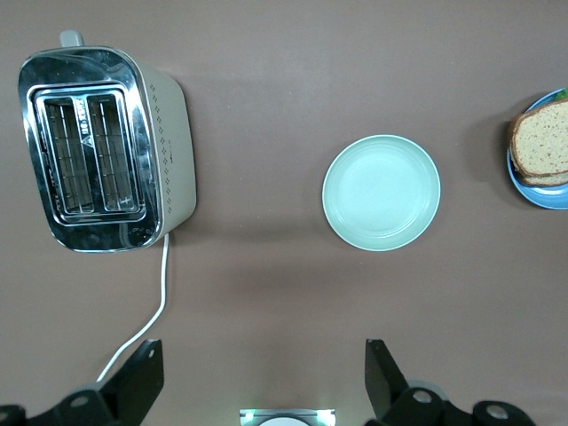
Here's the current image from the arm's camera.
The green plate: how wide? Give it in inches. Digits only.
7.8

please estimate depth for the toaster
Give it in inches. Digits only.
16.9

